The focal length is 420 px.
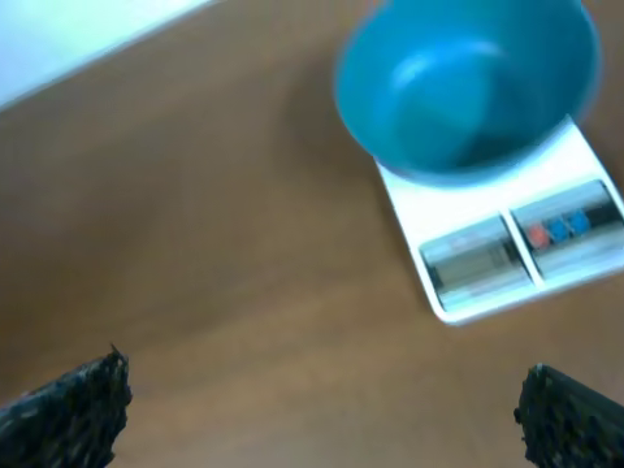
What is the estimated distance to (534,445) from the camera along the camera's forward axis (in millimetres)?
93

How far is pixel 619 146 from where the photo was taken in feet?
1.053

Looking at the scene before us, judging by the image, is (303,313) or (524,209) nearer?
(524,209)

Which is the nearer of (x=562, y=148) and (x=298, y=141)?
(x=562, y=148)

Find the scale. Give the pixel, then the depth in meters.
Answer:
(527, 247), 0.303 meters

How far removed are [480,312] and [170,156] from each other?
0.365 metres

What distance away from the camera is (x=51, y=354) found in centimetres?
44.4

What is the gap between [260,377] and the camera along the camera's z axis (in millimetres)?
358

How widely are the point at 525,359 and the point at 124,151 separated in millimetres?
474

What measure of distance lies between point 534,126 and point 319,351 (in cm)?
24.2

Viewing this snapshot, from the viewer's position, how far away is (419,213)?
1.100 ft

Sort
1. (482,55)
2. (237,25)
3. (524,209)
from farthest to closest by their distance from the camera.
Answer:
(237,25) > (482,55) > (524,209)

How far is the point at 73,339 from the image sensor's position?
0.441 m

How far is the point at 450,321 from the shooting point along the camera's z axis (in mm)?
309

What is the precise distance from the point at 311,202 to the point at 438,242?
130 mm

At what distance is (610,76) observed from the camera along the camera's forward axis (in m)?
0.342

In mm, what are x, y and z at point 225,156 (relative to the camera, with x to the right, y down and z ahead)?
(-91, -82, 455)

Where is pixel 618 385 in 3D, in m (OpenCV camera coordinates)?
(0.205, 0.102, 0.270)
